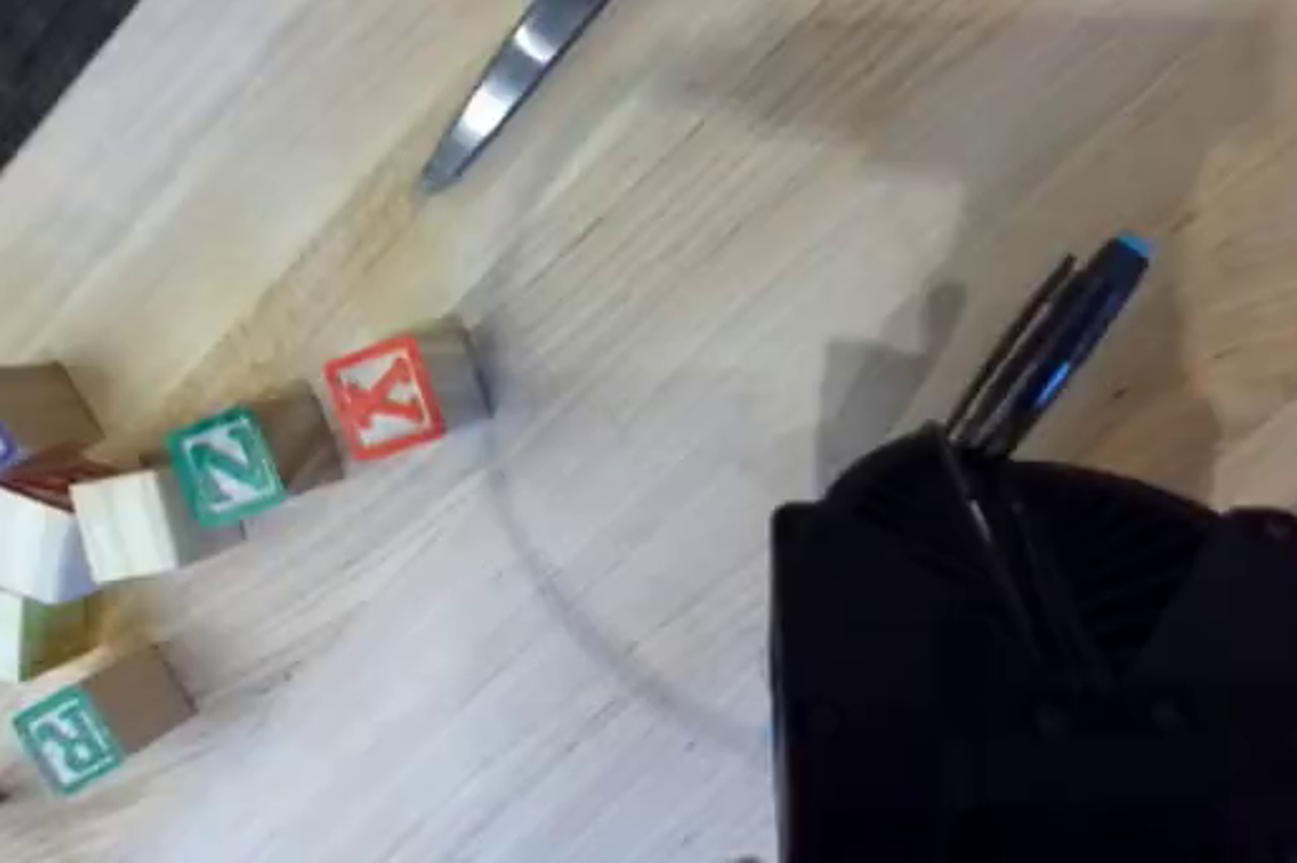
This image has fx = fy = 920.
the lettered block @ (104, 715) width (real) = 2.7 centimetres.
